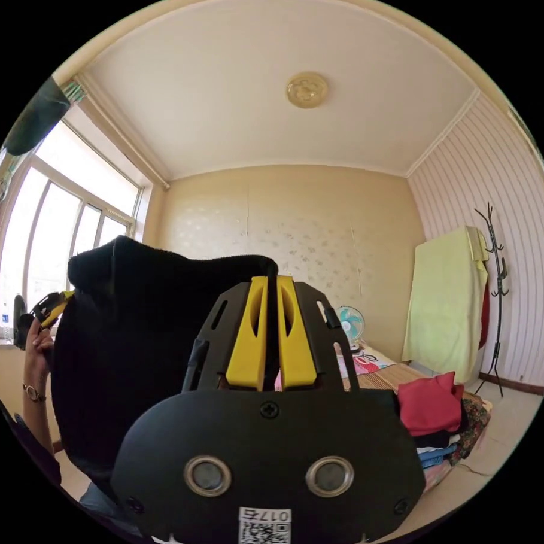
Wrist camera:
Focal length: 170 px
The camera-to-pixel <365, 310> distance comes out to 5.6 feet.
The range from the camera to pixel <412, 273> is 5.7 feet.
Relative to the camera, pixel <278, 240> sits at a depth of 6.3 feet.
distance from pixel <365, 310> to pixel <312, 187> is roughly 5.4 feet
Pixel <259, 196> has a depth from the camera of 6.6 feet.
